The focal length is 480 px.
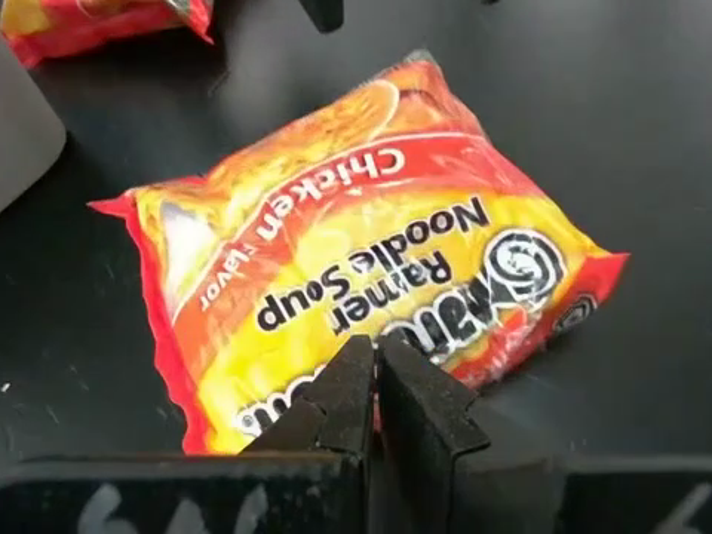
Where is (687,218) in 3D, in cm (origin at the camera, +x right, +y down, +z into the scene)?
(10.8, -1.6, 16.2)

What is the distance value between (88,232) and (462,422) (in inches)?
6.84

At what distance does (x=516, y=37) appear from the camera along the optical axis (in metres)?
0.211

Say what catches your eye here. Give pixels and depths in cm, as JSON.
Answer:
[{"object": "orange Maruchan noodle packet", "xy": [356, 254], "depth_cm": 12.2}]

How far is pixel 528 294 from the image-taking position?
0.396ft

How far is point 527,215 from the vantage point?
5.03 inches

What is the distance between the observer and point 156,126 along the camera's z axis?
0.210 m

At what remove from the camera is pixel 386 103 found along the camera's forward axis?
144 mm

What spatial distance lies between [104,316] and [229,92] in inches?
4.44

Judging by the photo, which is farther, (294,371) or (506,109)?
(506,109)

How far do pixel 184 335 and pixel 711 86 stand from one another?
0.683 feet

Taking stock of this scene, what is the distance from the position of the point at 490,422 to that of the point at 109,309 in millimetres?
147

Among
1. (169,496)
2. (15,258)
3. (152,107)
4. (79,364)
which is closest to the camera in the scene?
(169,496)

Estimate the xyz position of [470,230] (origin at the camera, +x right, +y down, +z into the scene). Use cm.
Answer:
(2.9, -0.9, 12.5)

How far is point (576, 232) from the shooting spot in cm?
13.0

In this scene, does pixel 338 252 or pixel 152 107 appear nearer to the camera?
pixel 338 252

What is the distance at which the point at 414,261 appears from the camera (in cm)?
12.2

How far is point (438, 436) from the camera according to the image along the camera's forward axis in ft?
0.208
